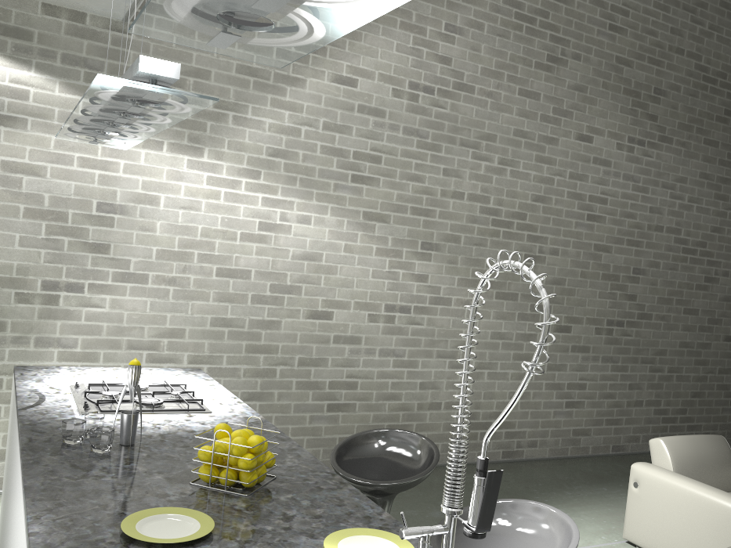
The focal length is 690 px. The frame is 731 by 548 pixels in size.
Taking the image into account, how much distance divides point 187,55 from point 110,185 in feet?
3.27

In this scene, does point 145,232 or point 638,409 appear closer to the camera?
point 145,232

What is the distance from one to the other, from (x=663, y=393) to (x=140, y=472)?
6213mm

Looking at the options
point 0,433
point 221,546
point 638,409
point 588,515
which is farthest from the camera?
point 638,409

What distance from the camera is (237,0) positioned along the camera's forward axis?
1.01m

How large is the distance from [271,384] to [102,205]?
170 cm

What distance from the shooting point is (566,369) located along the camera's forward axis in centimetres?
638

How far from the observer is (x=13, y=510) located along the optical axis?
225cm

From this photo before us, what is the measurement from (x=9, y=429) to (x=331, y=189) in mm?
2728

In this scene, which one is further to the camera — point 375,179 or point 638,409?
point 638,409

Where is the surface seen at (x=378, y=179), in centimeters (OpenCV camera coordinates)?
(10, -73, 534)

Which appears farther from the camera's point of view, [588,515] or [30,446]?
[588,515]

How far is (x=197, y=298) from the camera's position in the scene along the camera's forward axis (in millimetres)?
4768

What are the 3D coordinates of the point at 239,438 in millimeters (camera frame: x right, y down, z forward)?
(-359, 470, 1988)

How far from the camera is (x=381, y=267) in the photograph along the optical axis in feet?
17.7

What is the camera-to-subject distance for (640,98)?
21.5ft

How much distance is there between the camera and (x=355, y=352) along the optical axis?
536 centimetres

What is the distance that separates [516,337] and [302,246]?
2.19 metres

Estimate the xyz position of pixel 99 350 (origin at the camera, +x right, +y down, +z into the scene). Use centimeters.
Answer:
(-171, 49, 450)

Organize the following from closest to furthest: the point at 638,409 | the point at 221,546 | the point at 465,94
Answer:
the point at 221,546, the point at 465,94, the point at 638,409

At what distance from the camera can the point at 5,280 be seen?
4.23 m

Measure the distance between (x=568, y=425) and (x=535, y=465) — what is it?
0.59 m

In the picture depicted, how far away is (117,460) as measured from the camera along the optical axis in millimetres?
2148
